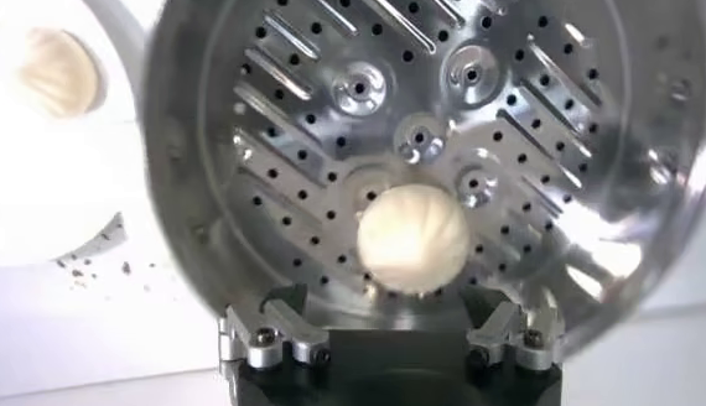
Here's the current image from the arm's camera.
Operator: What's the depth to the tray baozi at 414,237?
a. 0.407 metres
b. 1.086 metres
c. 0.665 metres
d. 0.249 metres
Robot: d. 0.249 metres
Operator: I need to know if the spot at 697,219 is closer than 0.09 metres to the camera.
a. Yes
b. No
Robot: b. No
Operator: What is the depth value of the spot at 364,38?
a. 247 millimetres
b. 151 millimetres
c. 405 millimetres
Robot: a. 247 millimetres
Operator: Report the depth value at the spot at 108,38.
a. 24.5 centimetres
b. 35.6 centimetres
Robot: b. 35.6 centimetres
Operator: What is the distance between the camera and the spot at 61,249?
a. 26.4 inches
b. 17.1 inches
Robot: b. 17.1 inches
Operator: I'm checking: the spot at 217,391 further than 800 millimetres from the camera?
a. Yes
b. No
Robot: b. No
